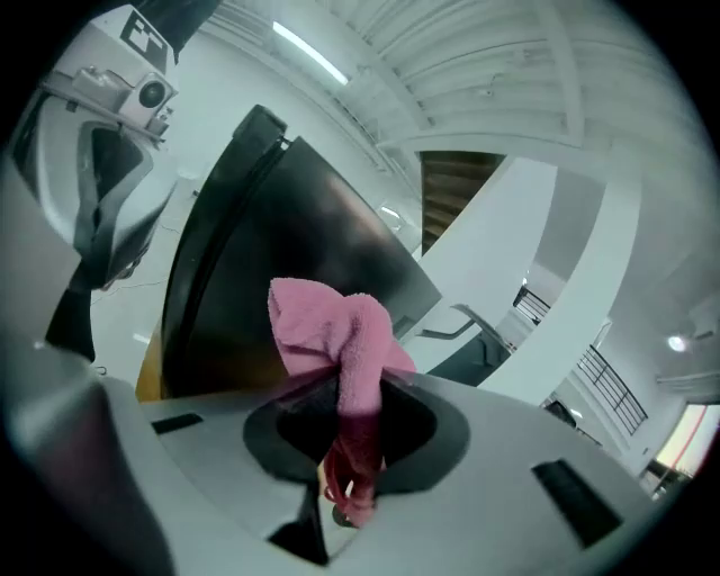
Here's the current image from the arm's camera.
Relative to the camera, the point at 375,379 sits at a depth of 8.3cm.
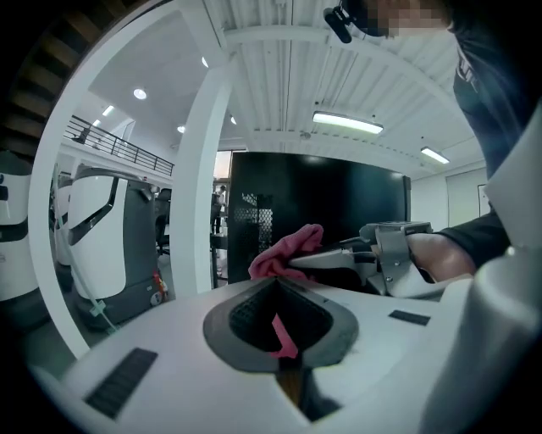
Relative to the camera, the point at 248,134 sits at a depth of 226.7cm.
